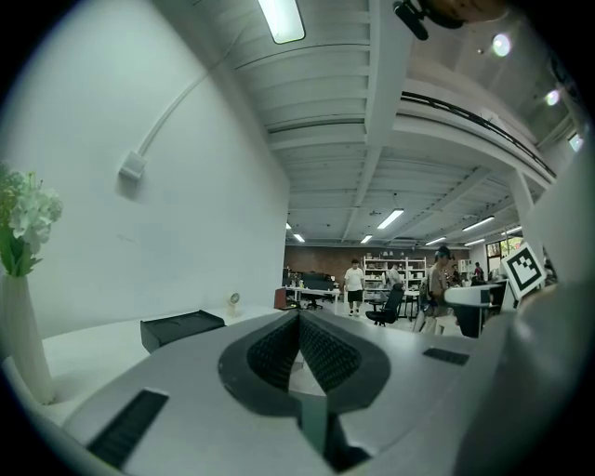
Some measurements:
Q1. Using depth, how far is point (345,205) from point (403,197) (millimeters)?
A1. That's roughly 1344mm.

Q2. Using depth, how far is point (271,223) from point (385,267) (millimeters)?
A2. That's roughly 4789mm.

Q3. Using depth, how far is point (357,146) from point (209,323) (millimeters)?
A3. That's roughly 2277mm.

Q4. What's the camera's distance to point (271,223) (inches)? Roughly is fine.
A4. It's roughly 68in from the lens.

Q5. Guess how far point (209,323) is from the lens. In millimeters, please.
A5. 405mm, roughly.

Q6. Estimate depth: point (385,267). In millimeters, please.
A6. Around 4633mm.

